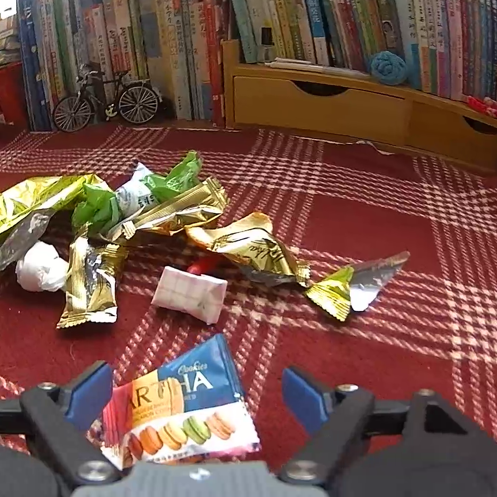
If a curtain were drawn across the photo starting from the left edge, would the red plaid cloth @ (482, 320) be hidden before the centre is? no
If you covered the left half of this photo with your hand, would most of the red plaid cloth @ (482, 320) still be visible? yes
